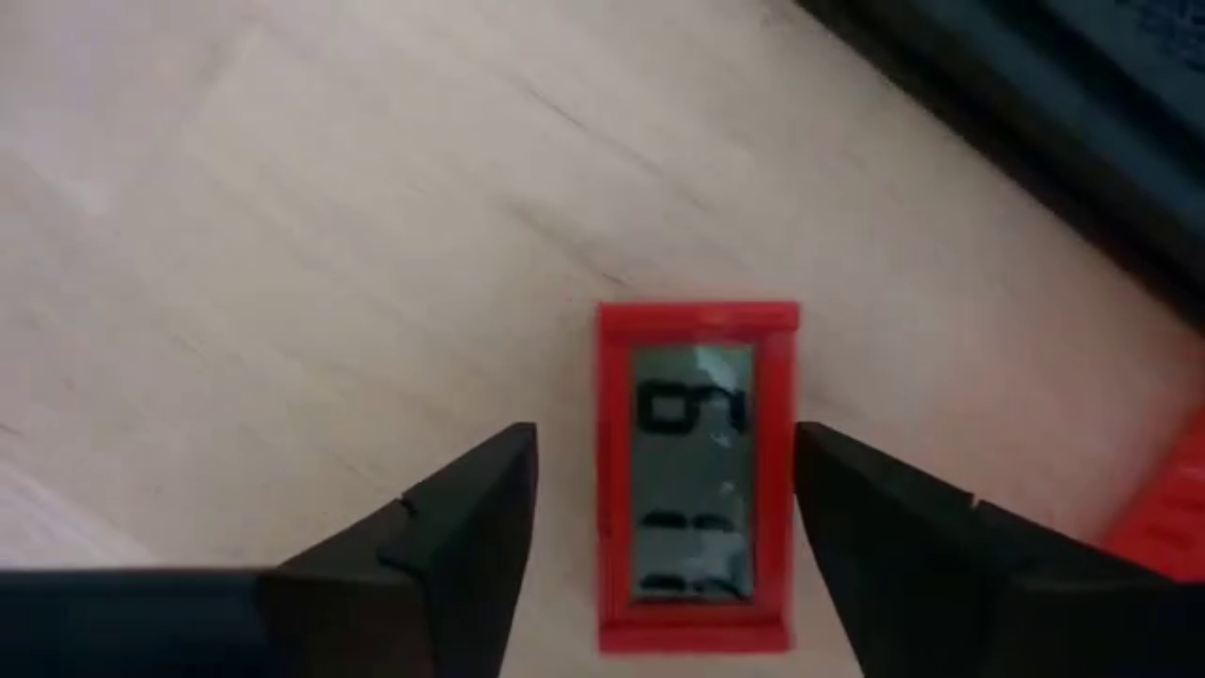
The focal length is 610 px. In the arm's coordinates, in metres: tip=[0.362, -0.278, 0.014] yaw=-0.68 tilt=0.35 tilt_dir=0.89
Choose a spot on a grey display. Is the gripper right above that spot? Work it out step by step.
Grey display: pixel (697, 469)
Where the gripper would land: (665, 448)
Offset right in the image ~ 0.004 m
Offset up in the image ~ 0.000 m
Image right, in the arm's axes = (cos(yaw), sin(yaw)) = (cos(-0.68), sin(-0.68)) = (0.778, -0.629)
Image up, in the arm's axes = (-sin(yaw), cos(yaw)) = (0.629, 0.778)
Move = offset right * image right + offset up * image up = 0.004 * (0.778, -0.629) + 0.000 * (0.629, 0.778) = (0.003, -0.003) m
Target = tip + move = (0.362, -0.278) + (0.003, -0.003) = (0.365, -0.281) m
Distance to move = sqrt(0.003**2 + (-0.003)**2) = 0.004 m
Lined up (within 0.02 m)? 0.004 < 0.02, so yes
